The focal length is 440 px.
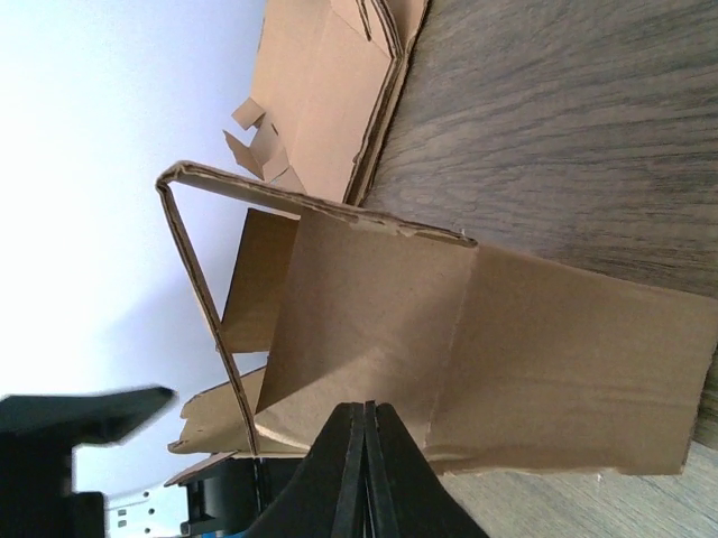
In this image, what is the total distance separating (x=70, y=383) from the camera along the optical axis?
0.693m

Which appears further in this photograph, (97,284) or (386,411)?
(97,284)

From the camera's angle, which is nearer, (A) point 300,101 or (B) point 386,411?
(B) point 386,411

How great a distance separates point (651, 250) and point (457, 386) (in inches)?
4.53

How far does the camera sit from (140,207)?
0.696m

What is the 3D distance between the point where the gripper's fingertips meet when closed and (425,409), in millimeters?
15

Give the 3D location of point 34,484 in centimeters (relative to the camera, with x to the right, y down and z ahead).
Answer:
(-15.8, 10.6, 21.2)

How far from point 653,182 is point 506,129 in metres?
0.088

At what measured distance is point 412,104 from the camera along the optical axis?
0.322 m

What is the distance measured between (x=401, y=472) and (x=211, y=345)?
765 mm

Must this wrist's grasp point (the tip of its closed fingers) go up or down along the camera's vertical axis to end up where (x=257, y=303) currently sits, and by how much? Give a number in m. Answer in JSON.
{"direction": "up", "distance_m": 0.022}

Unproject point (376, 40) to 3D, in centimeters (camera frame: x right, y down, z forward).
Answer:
(1.5, -17.7, 33.7)

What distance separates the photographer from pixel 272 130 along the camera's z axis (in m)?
0.586

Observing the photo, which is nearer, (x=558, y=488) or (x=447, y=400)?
(x=447, y=400)

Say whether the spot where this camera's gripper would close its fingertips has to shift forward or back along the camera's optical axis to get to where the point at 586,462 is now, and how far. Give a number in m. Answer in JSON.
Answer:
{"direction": "forward", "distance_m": 0.028}

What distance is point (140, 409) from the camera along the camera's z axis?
8.53 inches

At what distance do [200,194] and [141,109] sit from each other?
154 mm

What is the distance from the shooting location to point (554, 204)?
8.15 inches

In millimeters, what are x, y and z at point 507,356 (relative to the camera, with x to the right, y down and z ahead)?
(37, 21, 106)

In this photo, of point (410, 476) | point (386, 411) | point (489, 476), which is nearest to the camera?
point (410, 476)

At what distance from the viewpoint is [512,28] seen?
0.228 m

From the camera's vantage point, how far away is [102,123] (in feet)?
2.157

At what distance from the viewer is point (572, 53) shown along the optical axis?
195mm

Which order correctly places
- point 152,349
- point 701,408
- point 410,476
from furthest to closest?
point 152,349
point 701,408
point 410,476

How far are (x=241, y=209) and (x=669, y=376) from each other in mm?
700

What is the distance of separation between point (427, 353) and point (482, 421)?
24mm

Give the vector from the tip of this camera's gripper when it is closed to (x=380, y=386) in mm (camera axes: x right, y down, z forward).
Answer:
(4, -7, 7)
